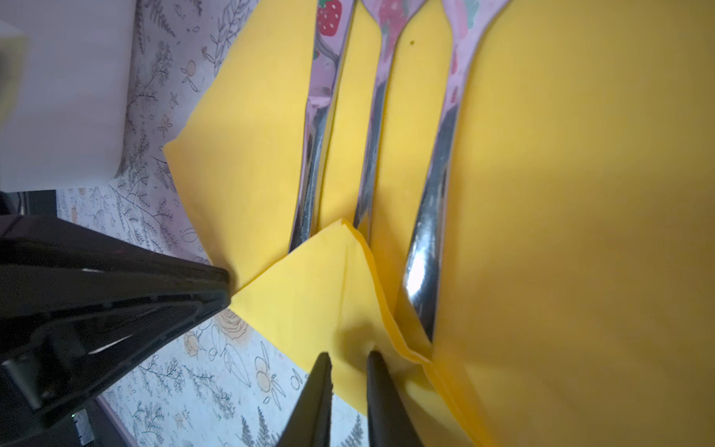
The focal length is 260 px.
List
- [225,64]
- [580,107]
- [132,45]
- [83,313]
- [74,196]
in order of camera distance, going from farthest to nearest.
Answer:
1. [74,196]
2. [132,45]
3. [225,64]
4. [83,313]
5. [580,107]

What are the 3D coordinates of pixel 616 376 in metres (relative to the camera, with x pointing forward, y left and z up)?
(0.065, -0.062, -0.034)

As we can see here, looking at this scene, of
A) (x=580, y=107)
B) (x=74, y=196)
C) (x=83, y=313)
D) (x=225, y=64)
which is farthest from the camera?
(x=74, y=196)

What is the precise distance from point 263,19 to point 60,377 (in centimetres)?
16.1

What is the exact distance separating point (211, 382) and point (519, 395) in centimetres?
17.2

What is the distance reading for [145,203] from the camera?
190mm

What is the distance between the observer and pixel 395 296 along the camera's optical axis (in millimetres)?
91

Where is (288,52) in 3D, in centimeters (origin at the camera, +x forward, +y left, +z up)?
(10.6, 2.9, 6.6)

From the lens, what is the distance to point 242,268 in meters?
0.136

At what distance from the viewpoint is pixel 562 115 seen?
6.5 centimetres

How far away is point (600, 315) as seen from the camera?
0.065 m

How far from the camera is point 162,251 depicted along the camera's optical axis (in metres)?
0.183

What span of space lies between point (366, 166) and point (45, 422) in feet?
0.508

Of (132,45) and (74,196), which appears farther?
(74,196)

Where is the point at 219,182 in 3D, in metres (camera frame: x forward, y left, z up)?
(0.138, 0.074, 0.021)

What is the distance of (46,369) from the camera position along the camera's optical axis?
0.096 m

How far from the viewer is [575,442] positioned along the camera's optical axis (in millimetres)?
71

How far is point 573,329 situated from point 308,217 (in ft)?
0.289

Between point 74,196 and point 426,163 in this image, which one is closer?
point 426,163

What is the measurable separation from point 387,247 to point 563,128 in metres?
0.056

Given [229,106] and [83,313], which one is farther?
[229,106]

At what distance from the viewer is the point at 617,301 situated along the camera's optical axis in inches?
2.50

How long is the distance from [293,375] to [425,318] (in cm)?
7.8
